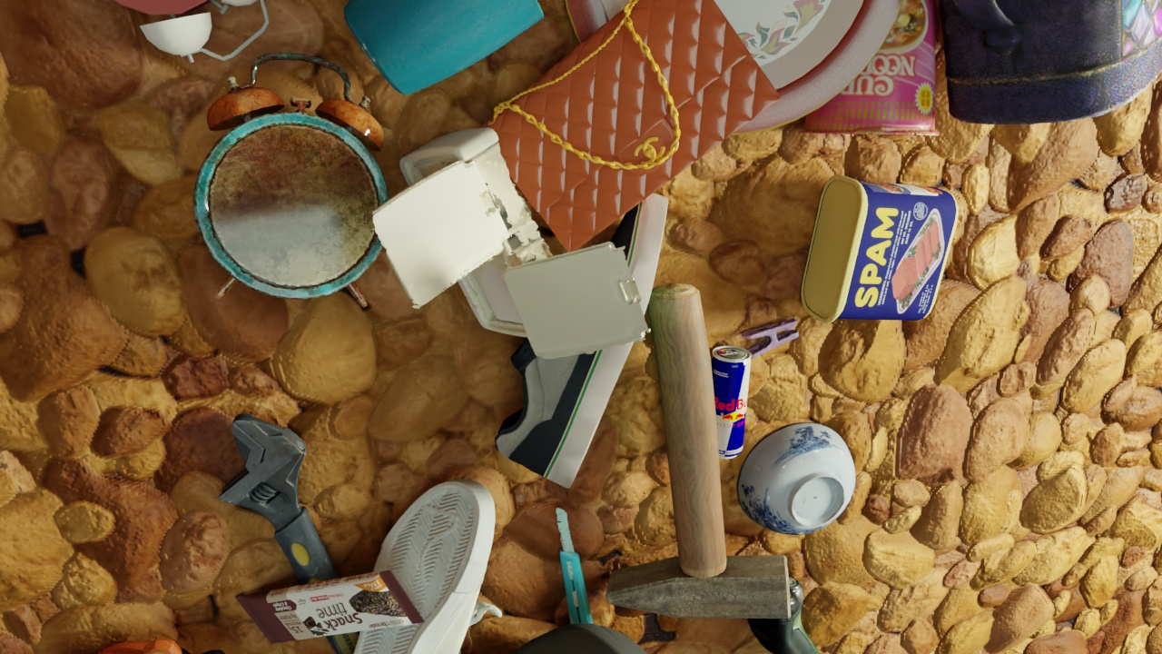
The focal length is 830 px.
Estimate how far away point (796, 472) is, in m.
0.733
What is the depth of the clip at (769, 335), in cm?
70.6
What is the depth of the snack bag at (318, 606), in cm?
65.8
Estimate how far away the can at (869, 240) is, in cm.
67.6
